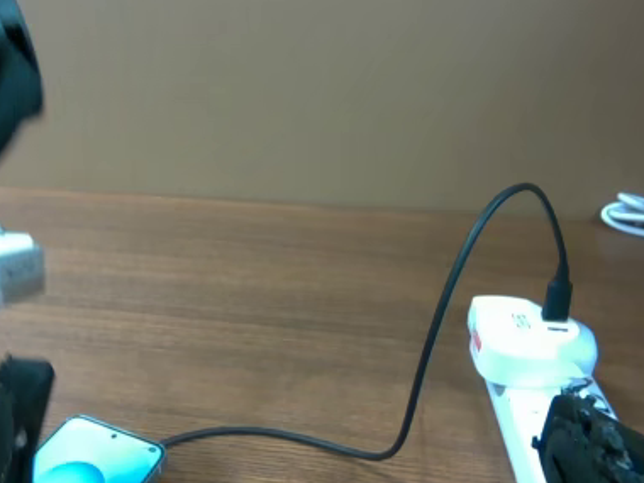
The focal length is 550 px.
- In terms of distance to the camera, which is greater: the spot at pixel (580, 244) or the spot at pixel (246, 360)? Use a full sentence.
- As for the spot at pixel (580, 244) and the spot at pixel (246, 360), the farther away is the spot at pixel (580, 244).
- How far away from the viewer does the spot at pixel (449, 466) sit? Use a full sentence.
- The distance from the camera to the spot at pixel (449, 466) is 325 millimetres.
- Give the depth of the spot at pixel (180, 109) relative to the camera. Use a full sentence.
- The distance between the lens and the spot at pixel (180, 109) is 594 millimetres.
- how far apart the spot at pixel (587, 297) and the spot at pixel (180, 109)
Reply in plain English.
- Straight-line distance, the spot at pixel (587, 297) to the spot at pixel (180, 109): 443 millimetres.
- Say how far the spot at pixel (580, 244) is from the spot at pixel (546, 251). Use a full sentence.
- The 3D distance between the spot at pixel (580, 244) and the spot at pixel (546, 251) comes to 45 millimetres.
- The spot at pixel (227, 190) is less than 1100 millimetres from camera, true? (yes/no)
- Yes
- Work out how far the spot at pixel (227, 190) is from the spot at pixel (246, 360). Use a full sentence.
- The straight-line distance between the spot at pixel (227, 190) and the spot at pixel (246, 360) is 291 millimetres.
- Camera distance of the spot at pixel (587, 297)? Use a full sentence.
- Measured from the camera, the spot at pixel (587, 297) is 498 millimetres away.
